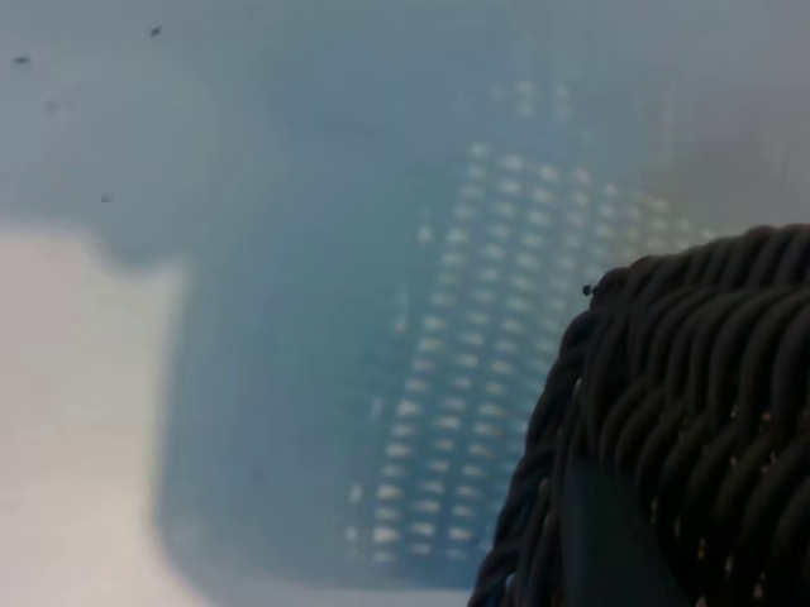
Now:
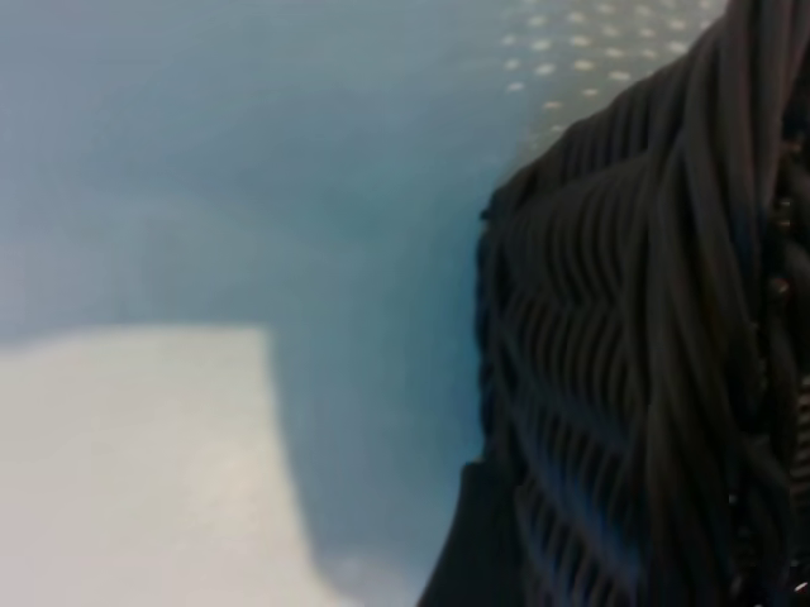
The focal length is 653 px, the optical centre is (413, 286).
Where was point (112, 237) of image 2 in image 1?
out of view
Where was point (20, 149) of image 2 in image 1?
out of view
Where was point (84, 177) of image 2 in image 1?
out of view
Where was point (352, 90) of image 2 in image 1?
out of view
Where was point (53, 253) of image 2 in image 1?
out of view
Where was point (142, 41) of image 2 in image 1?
out of view
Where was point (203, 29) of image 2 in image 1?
out of view
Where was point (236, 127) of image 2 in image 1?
out of view
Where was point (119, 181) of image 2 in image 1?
out of view
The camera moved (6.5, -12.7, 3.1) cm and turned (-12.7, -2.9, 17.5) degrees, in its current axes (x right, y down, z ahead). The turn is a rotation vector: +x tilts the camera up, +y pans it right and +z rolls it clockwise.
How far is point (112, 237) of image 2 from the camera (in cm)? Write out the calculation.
In image 1: out of view, so can't triangulate
Depth by eye ≈ 13.8 cm
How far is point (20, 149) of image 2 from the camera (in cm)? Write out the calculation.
In image 1: out of view, so can't triangulate
Depth by eye ≈ 12.6 cm
